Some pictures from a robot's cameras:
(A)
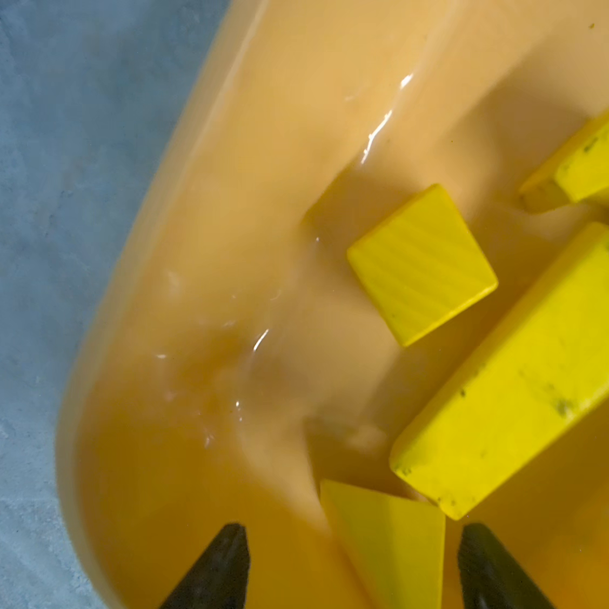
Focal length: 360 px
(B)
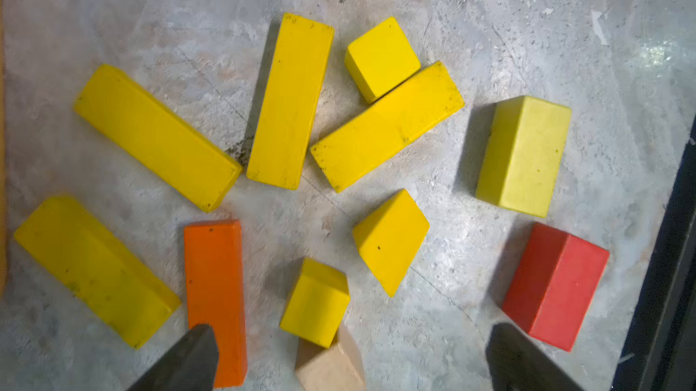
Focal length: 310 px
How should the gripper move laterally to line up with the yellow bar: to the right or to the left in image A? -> right
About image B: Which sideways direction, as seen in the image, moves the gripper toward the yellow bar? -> left
